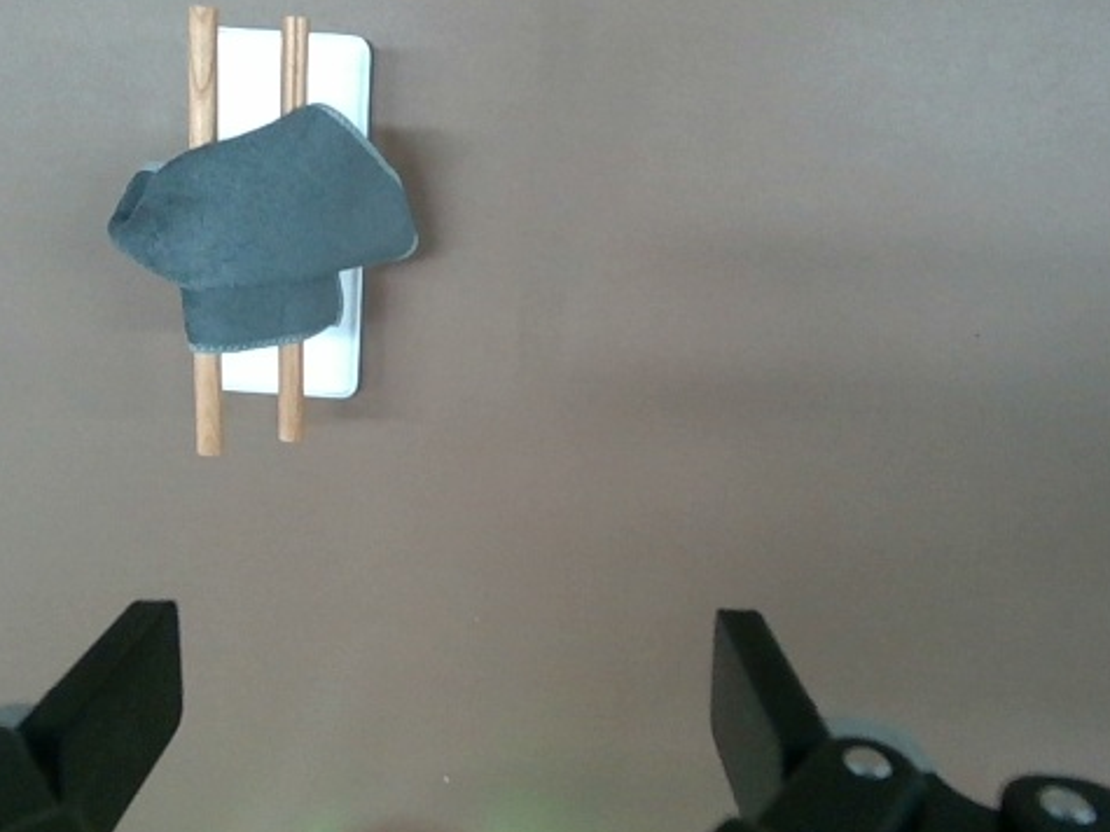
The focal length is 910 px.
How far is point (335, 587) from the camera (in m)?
0.653
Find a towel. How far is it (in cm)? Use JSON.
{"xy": [253, 218], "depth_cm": 46.9}
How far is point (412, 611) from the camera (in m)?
0.656
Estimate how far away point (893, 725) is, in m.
0.674
